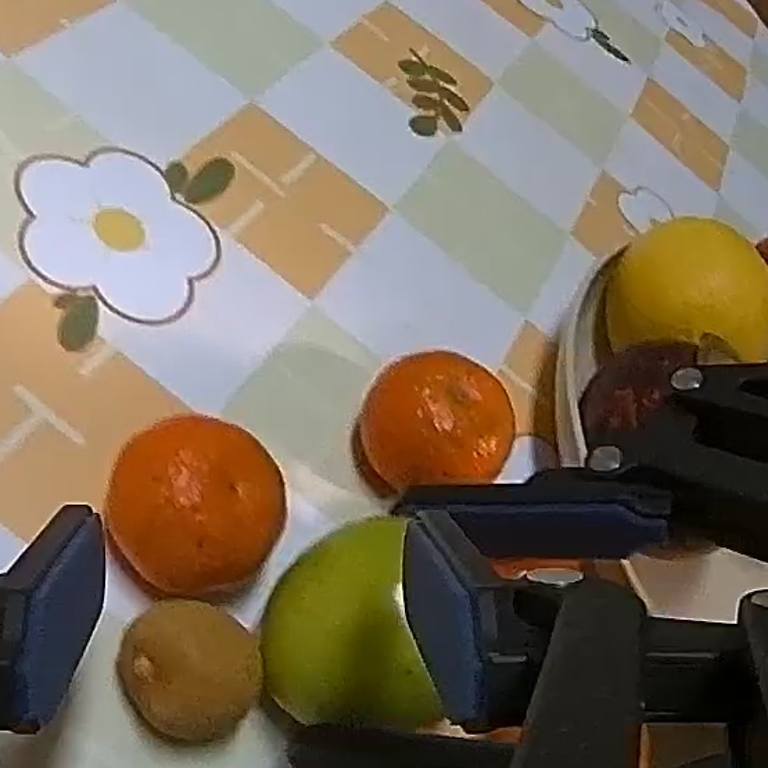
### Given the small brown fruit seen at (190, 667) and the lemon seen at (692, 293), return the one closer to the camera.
the small brown fruit

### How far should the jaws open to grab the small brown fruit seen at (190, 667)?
2.7 cm

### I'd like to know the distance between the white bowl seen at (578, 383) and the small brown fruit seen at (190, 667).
14.1 cm

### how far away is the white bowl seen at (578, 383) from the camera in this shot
26.9 cm

